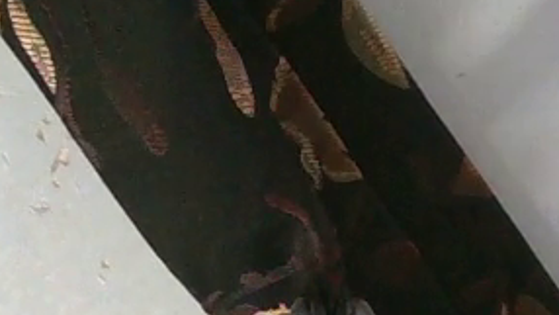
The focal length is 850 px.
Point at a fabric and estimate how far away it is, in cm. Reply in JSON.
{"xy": [172, 8], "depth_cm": 14.0}
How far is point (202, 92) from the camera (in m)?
0.142
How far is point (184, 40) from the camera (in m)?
0.141
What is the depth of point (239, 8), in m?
0.152
